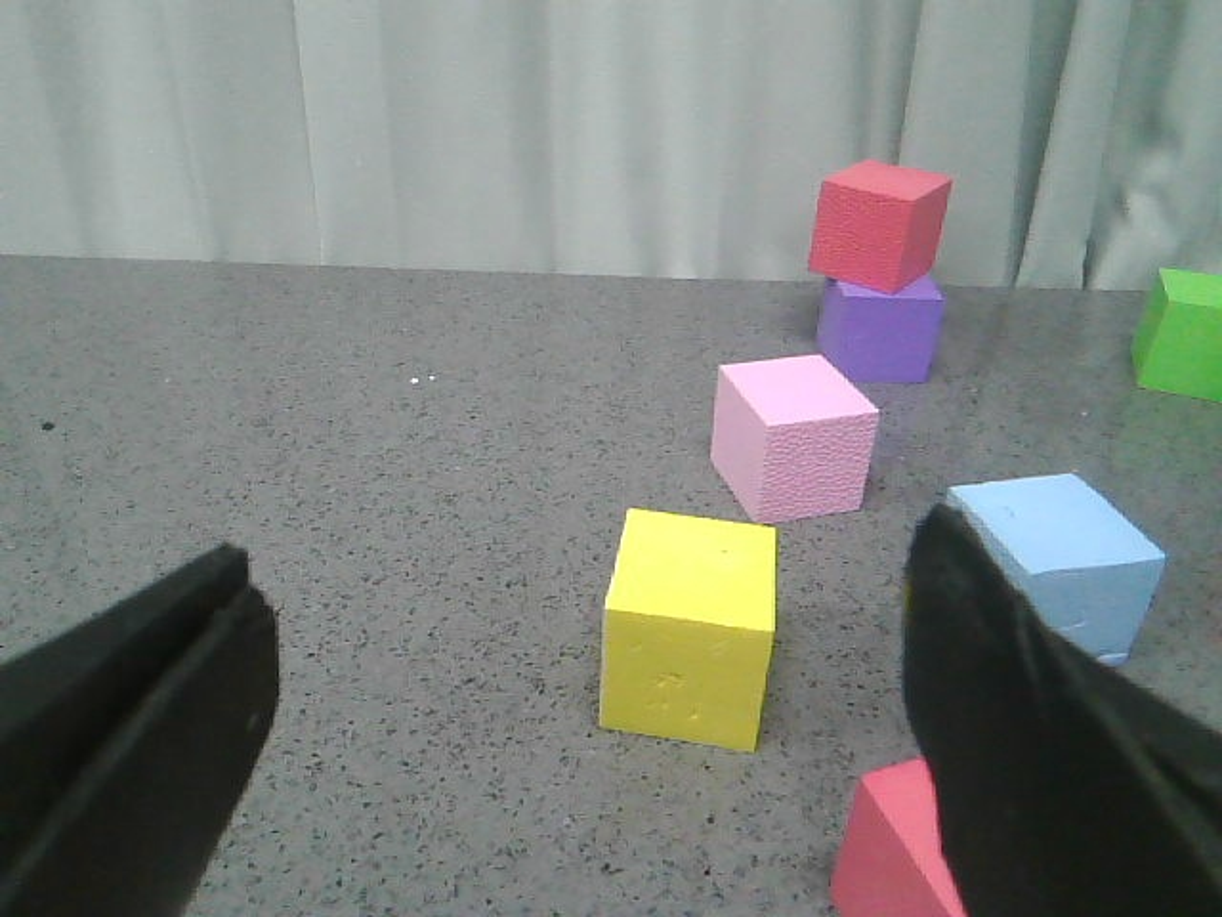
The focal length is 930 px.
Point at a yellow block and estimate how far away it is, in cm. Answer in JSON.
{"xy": [690, 621], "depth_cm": 32.5}
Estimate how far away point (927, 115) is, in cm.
67.2
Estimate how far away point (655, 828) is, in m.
0.324
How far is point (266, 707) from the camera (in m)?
0.095
